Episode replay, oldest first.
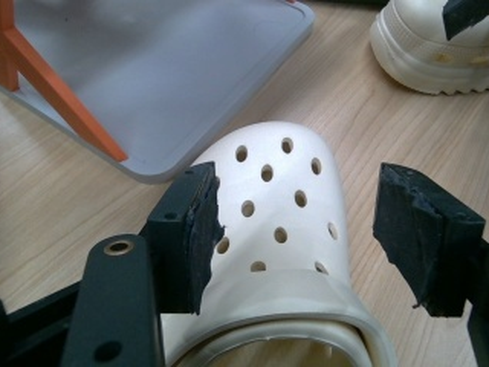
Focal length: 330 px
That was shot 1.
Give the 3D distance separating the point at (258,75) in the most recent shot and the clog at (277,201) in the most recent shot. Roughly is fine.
161 mm

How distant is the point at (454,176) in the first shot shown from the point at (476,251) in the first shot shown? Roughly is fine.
206 mm

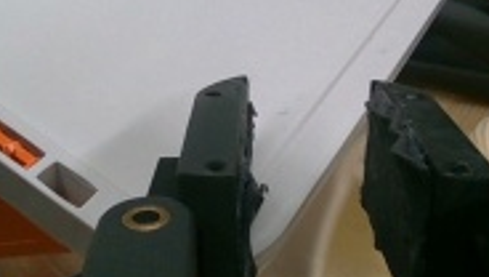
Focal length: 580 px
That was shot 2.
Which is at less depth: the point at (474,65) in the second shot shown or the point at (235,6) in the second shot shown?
The point at (235,6) in the second shot shown

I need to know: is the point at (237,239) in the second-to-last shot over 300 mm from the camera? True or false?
False

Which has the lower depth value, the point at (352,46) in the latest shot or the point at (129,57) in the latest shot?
The point at (129,57) in the latest shot

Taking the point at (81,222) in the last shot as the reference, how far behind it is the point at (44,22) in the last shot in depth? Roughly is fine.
30 mm

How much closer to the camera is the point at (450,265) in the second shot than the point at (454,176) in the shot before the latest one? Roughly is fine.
163 mm

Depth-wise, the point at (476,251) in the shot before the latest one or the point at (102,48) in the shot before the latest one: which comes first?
The point at (476,251) in the shot before the latest one

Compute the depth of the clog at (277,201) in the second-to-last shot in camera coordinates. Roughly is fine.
152 mm

